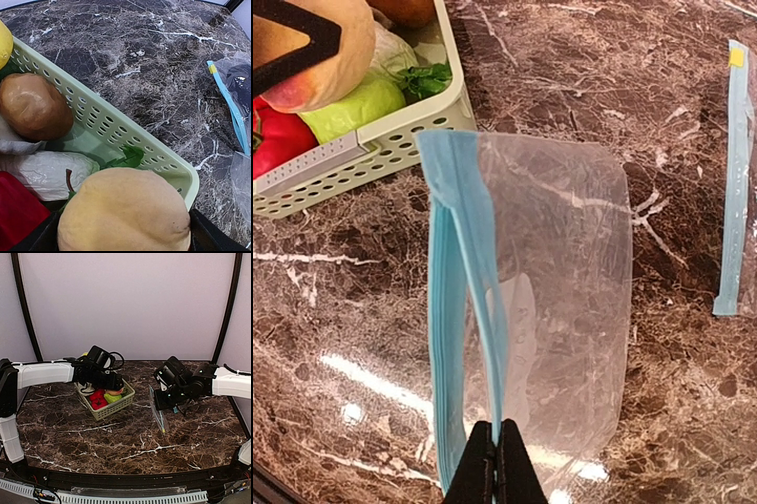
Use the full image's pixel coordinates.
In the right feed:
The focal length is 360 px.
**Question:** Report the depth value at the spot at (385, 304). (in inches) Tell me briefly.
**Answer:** The distance between the lens and the spot at (385, 304) is 10 in.

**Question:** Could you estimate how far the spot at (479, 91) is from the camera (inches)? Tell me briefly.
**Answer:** The spot at (479, 91) sits 10 in from the camera.

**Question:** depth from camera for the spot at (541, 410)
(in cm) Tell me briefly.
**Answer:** The range from the camera to the spot at (541, 410) is 22 cm.

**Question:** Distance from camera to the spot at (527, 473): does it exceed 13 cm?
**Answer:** nope

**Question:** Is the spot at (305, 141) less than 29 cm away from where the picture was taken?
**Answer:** yep

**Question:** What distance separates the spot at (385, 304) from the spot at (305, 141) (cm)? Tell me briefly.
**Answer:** Going straight from the spot at (385, 304) to the spot at (305, 141) covers 13 cm.

